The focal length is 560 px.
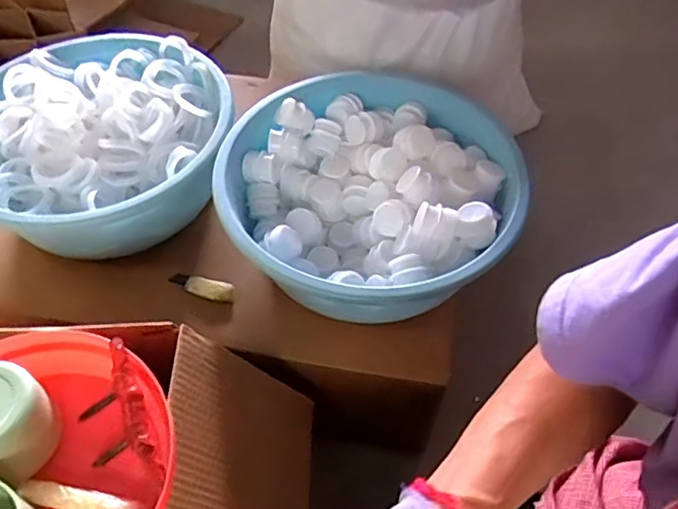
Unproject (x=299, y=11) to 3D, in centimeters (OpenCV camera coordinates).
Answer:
(-7.7, -47.3, 109.3)

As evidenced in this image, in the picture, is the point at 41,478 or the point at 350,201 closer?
the point at 41,478

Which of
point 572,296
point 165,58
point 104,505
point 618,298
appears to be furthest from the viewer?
point 165,58

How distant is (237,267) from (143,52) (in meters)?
0.386

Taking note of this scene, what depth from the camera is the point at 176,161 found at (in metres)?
0.739

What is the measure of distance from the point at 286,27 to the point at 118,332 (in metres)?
0.795

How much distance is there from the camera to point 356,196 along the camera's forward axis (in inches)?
30.07

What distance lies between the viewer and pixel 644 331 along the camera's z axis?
1.015ft

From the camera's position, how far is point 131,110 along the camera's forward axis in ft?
2.683

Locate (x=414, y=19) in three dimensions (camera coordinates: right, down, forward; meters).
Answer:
(0.145, -0.451, 1.076)

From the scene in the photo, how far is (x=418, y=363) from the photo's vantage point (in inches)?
27.41

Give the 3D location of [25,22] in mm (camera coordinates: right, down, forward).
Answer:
(-753, -556, 1349)

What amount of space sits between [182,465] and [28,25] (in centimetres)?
127.8

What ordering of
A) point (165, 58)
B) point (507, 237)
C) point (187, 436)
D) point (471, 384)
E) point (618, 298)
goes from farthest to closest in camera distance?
point (471, 384) > point (165, 58) > point (507, 237) > point (187, 436) > point (618, 298)

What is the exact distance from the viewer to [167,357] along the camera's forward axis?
565 mm

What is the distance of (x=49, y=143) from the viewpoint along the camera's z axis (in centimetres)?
73.7

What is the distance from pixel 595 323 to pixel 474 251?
0.371 m

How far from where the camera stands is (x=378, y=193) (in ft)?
2.466

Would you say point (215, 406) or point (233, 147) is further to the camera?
point (233, 147)

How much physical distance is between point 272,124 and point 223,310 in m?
0.267

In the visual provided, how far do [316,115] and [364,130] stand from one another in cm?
8.2

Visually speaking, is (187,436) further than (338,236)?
No

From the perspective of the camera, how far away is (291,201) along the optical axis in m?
0.787
